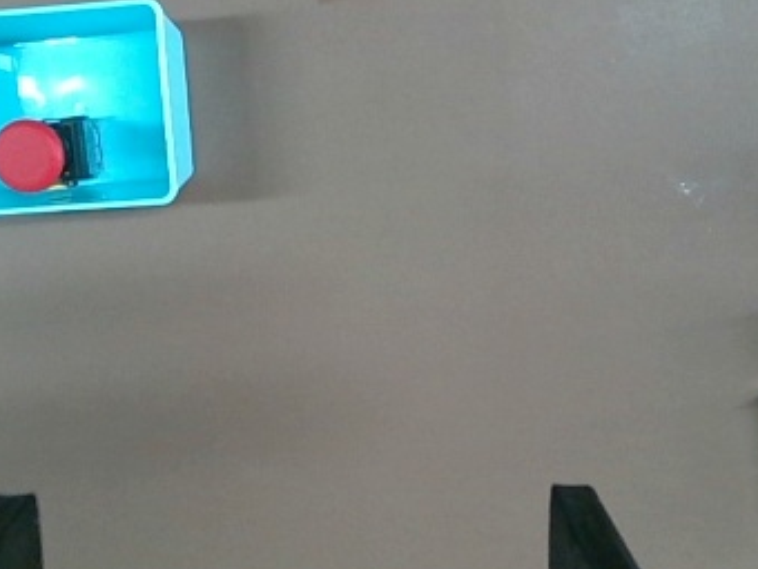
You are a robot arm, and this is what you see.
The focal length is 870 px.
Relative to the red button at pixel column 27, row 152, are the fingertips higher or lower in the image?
The fingertips are lower in the image.

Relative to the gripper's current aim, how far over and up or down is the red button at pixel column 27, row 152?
Go 16.0 centimeters left and 5.3 centimeters up.

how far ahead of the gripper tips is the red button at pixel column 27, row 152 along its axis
29.0 centimeters forward.

